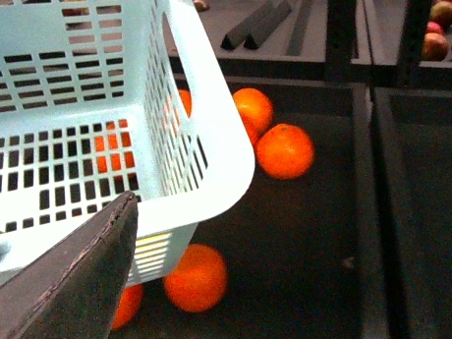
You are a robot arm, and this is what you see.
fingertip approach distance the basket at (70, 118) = 30 centimeters
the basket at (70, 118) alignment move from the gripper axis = Left by 23 centimeters / down by 14 centimeters
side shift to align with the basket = Left by 23 centimeters
